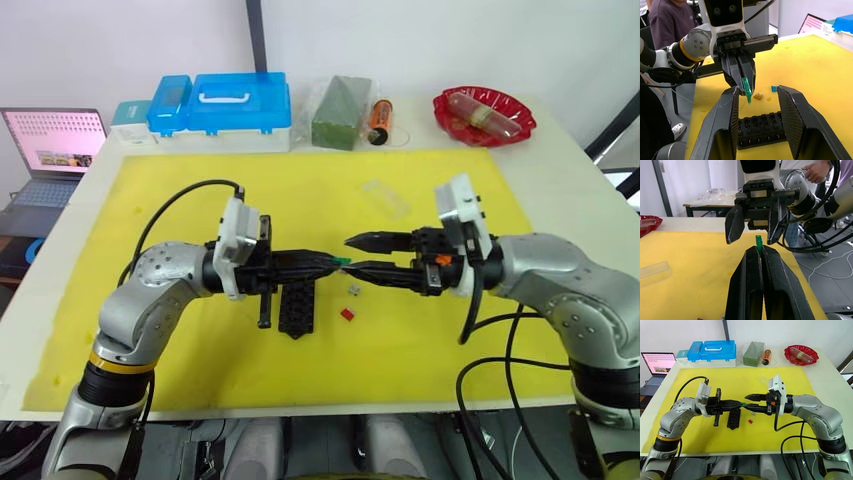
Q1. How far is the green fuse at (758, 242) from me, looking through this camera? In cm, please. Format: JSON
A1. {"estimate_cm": 9.7}

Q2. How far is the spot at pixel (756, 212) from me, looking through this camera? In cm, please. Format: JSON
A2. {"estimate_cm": 17.3}

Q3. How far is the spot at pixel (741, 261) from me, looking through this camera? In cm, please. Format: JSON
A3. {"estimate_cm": 8.0}

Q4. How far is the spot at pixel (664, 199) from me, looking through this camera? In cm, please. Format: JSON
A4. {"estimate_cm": 111.4}

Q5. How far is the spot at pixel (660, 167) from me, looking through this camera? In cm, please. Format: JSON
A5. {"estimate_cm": 110.7}

